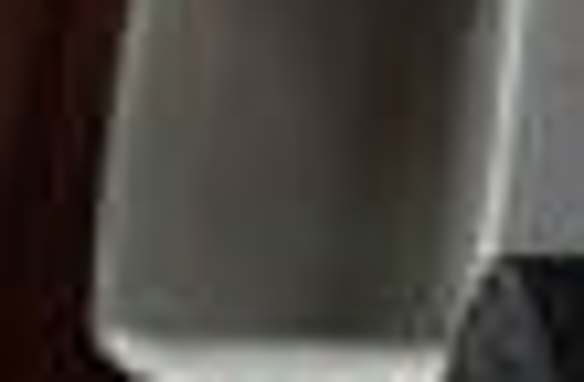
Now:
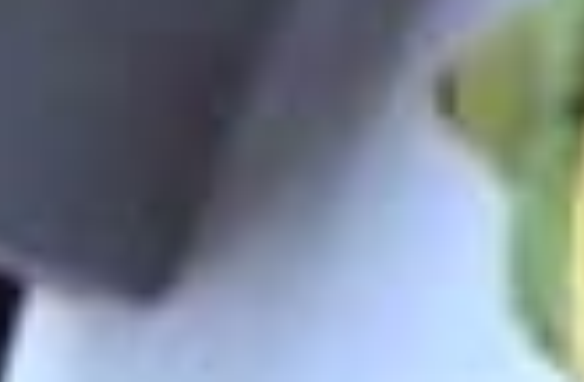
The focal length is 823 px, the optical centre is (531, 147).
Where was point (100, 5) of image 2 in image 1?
out of view
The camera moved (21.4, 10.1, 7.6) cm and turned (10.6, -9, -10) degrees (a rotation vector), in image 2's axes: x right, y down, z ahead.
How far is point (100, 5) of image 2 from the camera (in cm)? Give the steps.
Match in image 1: out of view, so can't triangulate
Depth ≈ 19.6 cm
